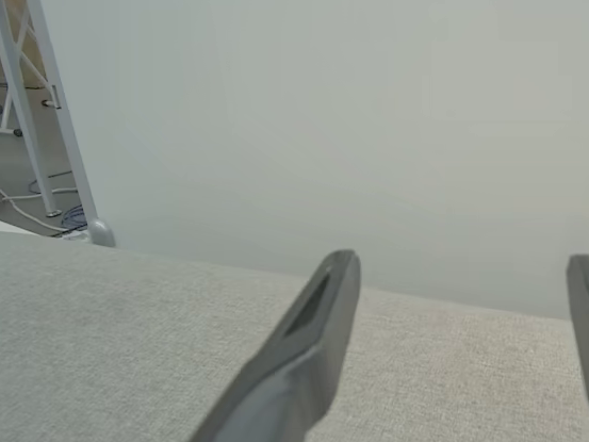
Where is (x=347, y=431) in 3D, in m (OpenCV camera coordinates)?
(0.031, 0.124, 0.312)

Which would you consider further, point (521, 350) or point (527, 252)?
point (527, 252)

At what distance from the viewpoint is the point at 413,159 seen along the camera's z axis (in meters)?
0.620

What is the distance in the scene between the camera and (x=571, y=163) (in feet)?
1.712

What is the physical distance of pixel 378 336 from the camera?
0.400m

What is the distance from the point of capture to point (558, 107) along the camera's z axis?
50.6 centimetres

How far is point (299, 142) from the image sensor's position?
69.4 cm

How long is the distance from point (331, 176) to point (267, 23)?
196mm

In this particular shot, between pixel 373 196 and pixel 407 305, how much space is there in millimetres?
248

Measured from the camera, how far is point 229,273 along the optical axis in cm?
52.3

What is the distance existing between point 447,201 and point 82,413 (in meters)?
0.426

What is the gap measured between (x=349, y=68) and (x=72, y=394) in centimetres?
42.3

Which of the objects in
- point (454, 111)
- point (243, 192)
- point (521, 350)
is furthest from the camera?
point (243, 192)

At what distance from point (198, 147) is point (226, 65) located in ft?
0.433

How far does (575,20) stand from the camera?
0.466m

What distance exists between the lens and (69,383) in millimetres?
386

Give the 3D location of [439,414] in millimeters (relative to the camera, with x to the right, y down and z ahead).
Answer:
(87, 121, 314)

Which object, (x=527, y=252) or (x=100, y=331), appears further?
(x=527, y=252)

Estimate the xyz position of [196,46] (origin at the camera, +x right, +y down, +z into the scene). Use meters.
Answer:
(-0.119, -0.220, 0.716)

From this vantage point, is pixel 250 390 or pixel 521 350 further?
pixel 521 350

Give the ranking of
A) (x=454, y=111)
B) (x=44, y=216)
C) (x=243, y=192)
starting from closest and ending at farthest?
(x=454, y=111) → (x=243, y=192) → (x=44, y=216)

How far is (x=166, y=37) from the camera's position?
2.407ft

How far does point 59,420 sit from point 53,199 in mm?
1415
